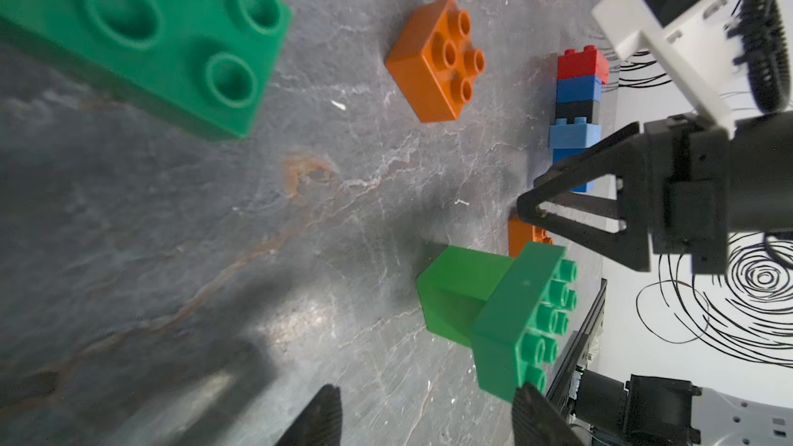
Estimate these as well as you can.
left or right of the gripper, the green square brick at 148,14? left
How far vertically does the green square brick at 148,14 sit from the gripper's forward line, in the gripper's own frame? up by 0.093 m
In gripper-forward terms, how far away is the top orange-brown brick at 433,63 from the tips? 0.067 m
What's the vertical misalignment between the gripper heading and the top orange-brown brick at 433,63, seen in the wrist cam? up by 0.083 m
how far left or right do the fingers have to go to be in line with the top orange-brown brick at 433,63 right by 0.003 m
